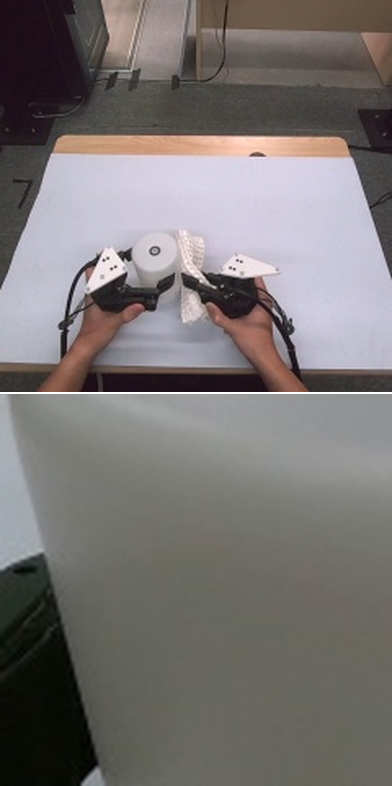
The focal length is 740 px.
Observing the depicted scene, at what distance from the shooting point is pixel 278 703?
52 mm

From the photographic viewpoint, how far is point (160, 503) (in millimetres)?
49

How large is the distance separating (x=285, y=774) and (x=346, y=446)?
0.085 ft

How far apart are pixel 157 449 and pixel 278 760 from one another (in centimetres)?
2.5

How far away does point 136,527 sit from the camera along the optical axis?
0.051 meters

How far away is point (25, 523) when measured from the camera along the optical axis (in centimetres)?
29.0

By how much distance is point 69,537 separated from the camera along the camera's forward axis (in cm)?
6.0

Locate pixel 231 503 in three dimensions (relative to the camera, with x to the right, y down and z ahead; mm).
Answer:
(2, -5, 46)

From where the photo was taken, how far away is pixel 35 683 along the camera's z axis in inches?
3.11

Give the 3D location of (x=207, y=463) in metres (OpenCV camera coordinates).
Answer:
(0.001, -0.008, 0.047)

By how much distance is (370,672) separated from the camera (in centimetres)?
4.7

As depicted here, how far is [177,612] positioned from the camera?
0.053 metres

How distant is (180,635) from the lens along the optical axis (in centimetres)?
5.4

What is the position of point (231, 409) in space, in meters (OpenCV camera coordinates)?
(0.002, -0.012, 0.049)

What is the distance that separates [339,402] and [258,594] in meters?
0.014

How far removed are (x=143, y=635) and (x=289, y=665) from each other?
13 millimetres

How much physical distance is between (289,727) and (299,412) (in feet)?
0.073
